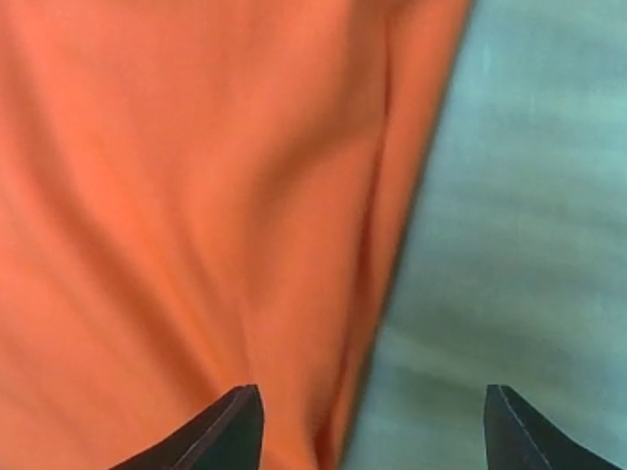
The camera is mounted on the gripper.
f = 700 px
<question>Along the viewing direction, how far away is point (72,77)? Answer in a sentence.</question>
<answer>The scene depth at point (72,77) is 203 millimetres.</answer>
<question>camera to point (287,153) distance pls
Answer in a sentence.</question>
<answer>The camera is separated from point (287,153) by 183 millimetres.</answer>
<question>is point (364,194) further away than 300 millimetres from cam</question>
<answer>No</answer>
